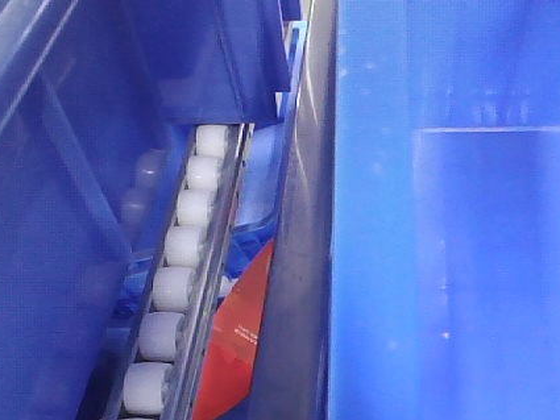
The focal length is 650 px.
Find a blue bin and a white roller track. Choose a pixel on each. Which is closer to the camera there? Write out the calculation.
Blue bin: at (554, 331), depth ≈ 28.4 cm
White roller track: at (160, 344), depth ≈ 40.6 cm
Comparison: 28.4 < 40.6
Closer: blue bin
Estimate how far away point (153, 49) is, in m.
0.419
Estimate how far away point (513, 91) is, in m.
0.315
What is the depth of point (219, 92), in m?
0.471
